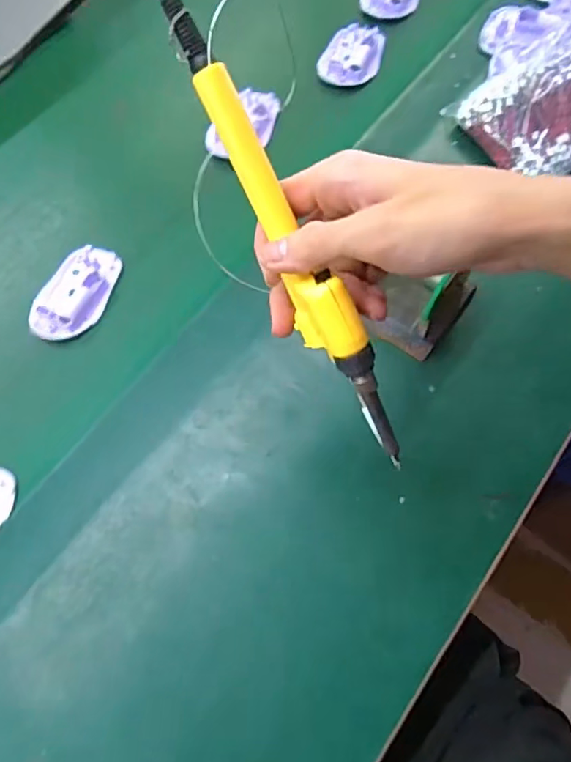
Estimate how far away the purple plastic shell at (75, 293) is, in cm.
49.7
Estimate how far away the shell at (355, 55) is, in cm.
59.5
